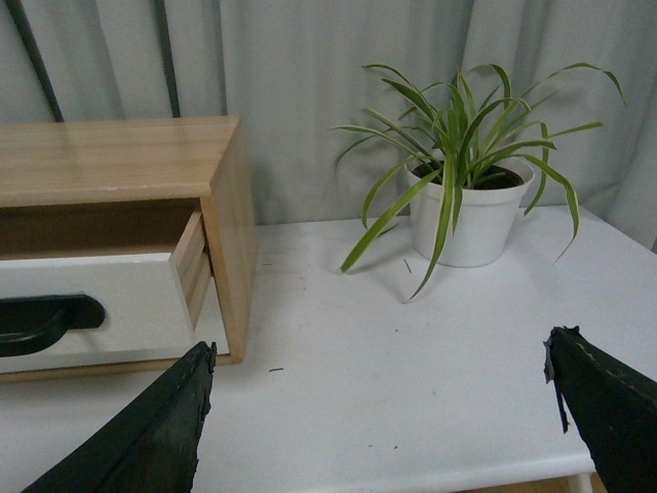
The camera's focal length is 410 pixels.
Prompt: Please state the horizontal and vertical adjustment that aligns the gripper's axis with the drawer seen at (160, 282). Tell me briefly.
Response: You'd move 11.6 centimetres to the left and 7.8 centimetres down.

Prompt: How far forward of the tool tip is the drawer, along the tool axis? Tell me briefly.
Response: 13.9 centimetres ahead.

